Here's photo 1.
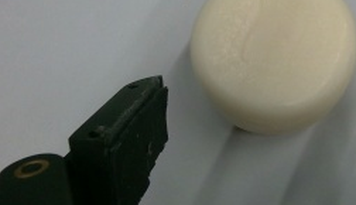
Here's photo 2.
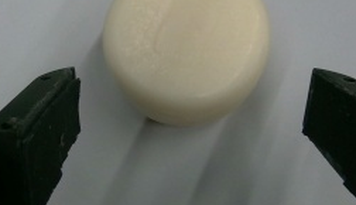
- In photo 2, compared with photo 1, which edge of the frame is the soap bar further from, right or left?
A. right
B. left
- A
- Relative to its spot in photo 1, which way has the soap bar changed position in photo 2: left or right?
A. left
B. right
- A
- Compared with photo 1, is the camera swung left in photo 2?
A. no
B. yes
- A
